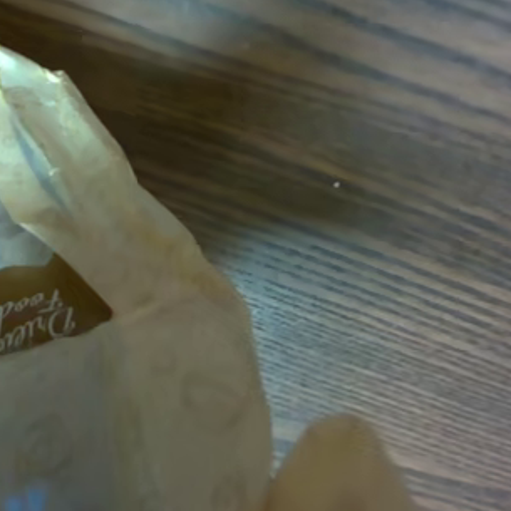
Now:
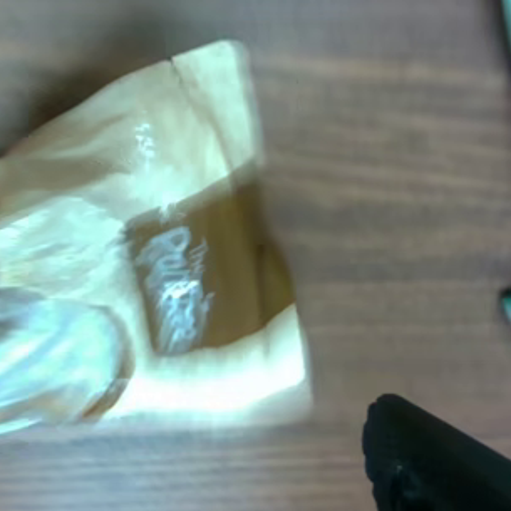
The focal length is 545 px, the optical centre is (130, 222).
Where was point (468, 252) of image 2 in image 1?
out of view
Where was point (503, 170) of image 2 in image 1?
out of view
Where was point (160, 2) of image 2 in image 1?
out of view
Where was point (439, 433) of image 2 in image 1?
on the gripper
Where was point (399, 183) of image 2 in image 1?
out of view
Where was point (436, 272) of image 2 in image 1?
out of view
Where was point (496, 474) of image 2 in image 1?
on the gripper
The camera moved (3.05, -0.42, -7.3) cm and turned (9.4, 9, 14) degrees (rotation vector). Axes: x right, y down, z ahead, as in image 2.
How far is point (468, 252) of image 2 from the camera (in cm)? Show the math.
Match in image 1: out of view, so can't triangulate
Depth ≈ 22.4 cm
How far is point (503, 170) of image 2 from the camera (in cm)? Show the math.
Match in image 1: out of view, so can't triangulate
Depth ≈ 21.1 cm
